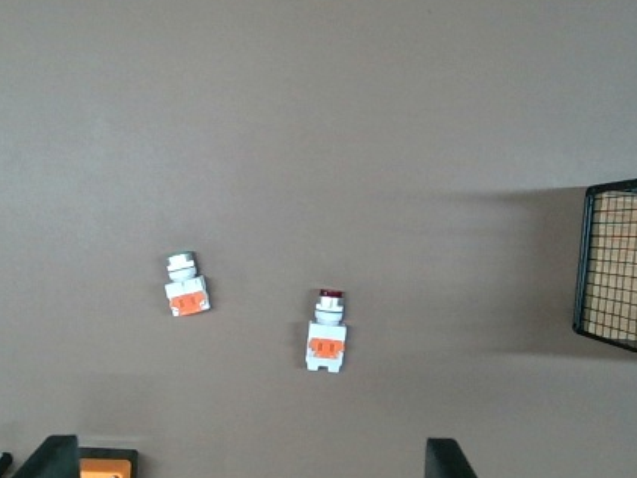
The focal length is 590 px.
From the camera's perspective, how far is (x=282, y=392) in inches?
24.42

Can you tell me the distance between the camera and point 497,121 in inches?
24.87

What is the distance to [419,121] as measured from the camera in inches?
24.64

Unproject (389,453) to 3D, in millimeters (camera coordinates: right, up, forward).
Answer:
(76, -230, 629)

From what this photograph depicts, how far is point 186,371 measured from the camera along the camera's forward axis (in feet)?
2.010

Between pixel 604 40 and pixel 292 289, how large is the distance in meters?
0.424

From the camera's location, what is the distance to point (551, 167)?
0.636m

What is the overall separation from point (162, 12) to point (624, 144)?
0.507 meters

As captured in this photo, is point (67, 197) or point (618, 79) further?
point (618, 79)

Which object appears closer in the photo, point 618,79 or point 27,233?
point 27,233

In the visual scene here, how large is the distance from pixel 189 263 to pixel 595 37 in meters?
0.489

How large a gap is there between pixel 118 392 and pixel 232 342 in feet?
0.433

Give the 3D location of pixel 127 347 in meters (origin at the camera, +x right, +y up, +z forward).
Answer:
(-0.202, -0.114, 0.608)

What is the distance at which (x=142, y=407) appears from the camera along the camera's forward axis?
2.002 ft

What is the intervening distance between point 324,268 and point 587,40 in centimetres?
37.0

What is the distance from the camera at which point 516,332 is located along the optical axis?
25.05 inches

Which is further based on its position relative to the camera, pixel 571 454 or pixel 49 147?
pixel 571 454

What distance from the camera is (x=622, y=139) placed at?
2.103 feet

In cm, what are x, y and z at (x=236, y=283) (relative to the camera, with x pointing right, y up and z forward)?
(-8.7, -4.7, 61.5)

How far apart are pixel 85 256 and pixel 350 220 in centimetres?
28.1

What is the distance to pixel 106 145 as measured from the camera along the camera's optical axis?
1.978 ft
